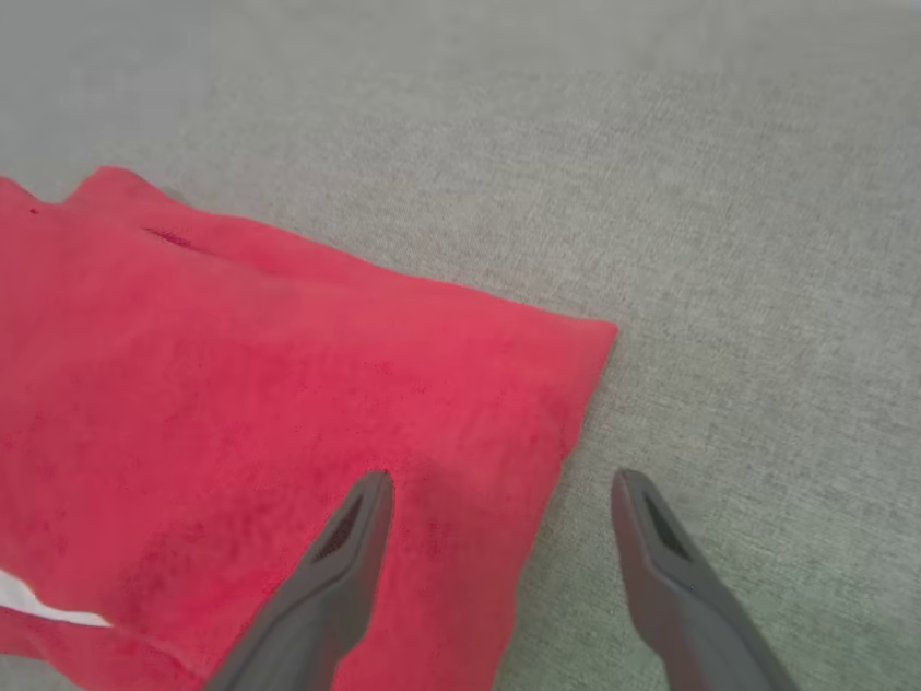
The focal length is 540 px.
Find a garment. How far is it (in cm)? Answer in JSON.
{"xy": [113, 395], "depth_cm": 13.9}
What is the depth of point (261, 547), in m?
0.133
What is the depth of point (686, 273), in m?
0.187
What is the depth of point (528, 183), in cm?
21.7
